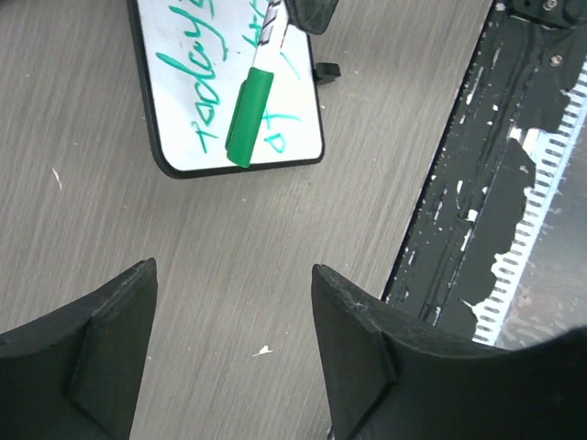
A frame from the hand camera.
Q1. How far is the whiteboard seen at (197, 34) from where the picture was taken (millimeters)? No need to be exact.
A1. 274 mm.

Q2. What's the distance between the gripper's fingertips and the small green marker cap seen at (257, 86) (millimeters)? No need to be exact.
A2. 76 mm.

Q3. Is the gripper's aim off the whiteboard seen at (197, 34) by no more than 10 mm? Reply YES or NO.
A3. NO.

